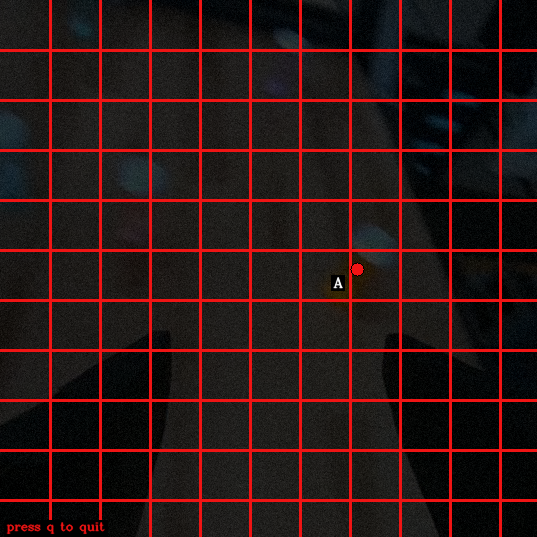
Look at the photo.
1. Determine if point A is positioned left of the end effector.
No
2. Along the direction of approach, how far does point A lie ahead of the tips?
About 21.1 centimeters
